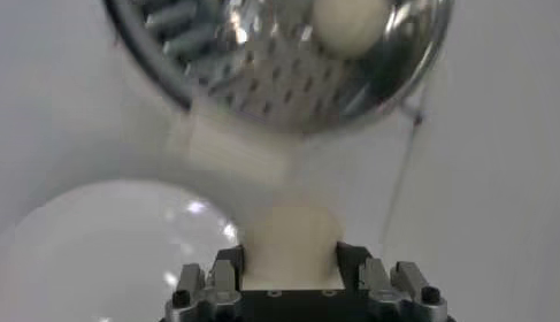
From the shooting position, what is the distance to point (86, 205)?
0.395 m

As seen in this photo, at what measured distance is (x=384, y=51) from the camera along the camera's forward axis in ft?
1.193

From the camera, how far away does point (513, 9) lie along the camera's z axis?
57.5cm

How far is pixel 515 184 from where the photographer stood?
0.584m

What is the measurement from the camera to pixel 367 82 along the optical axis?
36.2 centimetres

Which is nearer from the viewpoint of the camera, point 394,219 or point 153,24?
point 153,24

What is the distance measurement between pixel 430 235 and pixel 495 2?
14.53 inches

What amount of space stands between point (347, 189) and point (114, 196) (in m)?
0.315

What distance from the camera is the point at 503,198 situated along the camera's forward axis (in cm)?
58.3

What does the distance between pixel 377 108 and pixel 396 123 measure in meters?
0.291

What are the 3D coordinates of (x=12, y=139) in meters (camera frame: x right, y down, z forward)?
(-0.277, -0.022, 0.385)

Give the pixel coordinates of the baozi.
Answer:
[291, 240]

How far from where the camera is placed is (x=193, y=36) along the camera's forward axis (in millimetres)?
316

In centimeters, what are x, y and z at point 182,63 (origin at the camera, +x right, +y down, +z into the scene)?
(-8.1, -8.0, 31.3)

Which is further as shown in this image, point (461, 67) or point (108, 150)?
point (461, 67)

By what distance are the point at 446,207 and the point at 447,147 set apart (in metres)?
0.091

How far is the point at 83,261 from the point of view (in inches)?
16.05

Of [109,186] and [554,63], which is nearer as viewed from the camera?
[109,186]
